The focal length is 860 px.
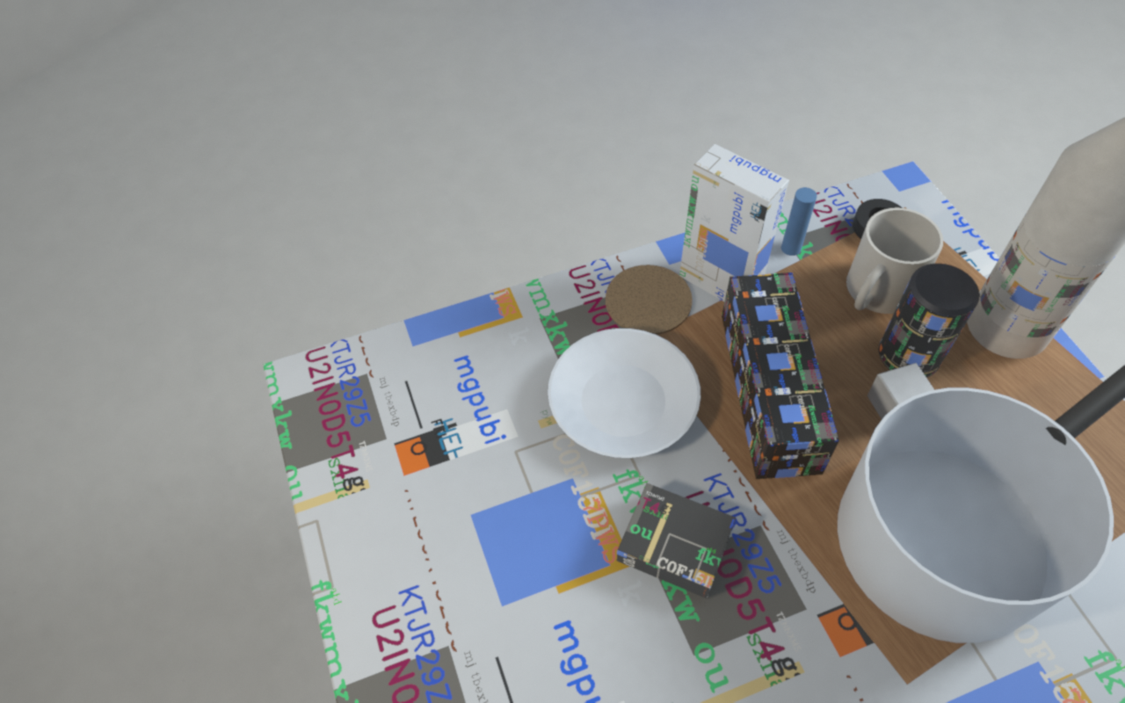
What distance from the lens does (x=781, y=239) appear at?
1045mm

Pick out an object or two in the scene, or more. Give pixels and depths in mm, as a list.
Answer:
- cylinder (798, 221): 981 mm
- mug (884, 271): 921 mm

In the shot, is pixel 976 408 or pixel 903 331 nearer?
pixel 976 408

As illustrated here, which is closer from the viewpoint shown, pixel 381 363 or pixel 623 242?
pixel 381 363

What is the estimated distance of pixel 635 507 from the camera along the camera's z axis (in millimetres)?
821

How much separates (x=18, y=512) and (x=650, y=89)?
1.75 metres

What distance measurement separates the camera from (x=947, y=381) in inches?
36.36

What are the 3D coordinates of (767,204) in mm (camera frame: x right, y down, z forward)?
(200, -143, 840)

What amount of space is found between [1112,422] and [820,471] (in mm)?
316

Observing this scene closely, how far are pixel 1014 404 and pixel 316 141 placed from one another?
1.88 metres

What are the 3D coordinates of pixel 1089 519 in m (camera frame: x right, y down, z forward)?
(0.454, 0.145, 0.742)

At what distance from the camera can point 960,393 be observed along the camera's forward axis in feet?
2.58

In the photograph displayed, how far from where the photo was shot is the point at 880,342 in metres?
0.94

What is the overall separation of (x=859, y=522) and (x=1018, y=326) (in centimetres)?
30.9

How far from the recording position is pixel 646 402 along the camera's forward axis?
915 millimetres

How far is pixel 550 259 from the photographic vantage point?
1974mm

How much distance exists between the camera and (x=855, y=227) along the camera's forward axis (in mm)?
1042

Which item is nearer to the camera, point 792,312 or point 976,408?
point 976,408
